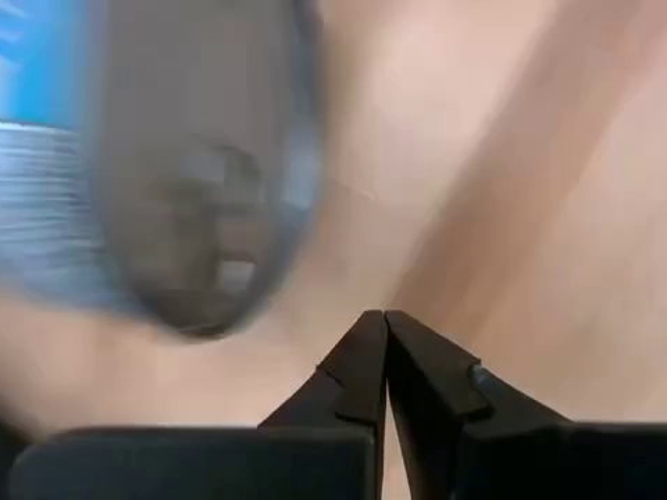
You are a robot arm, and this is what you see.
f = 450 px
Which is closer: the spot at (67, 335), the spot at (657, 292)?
The spot at (657, 292).
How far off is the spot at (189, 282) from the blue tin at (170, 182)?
Roughly 3.2 centimeters.
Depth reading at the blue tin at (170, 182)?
Roughly 14.2 centimeters.
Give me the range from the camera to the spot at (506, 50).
Roughly 12.1 centimeters.
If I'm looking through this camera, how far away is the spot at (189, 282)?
Roughly 14.4 centimeters.
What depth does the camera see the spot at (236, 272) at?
Roughly 14.1 centimeters.
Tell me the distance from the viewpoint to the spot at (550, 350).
Roughly 12.4 centimeters.
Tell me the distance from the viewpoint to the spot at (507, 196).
Roughly 12.3 centimeters.
